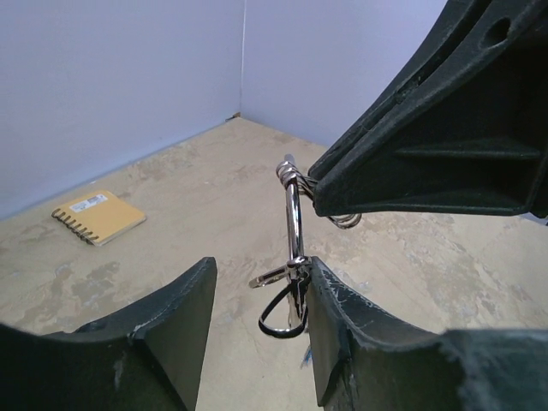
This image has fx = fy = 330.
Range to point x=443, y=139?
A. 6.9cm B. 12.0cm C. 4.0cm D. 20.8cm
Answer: B.
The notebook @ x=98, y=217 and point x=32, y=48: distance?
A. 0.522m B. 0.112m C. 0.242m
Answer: C.
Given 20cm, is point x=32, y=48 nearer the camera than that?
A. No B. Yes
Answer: A.
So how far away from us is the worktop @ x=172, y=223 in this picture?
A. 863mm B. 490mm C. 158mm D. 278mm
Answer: B.
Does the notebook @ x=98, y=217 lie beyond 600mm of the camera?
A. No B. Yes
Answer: A.
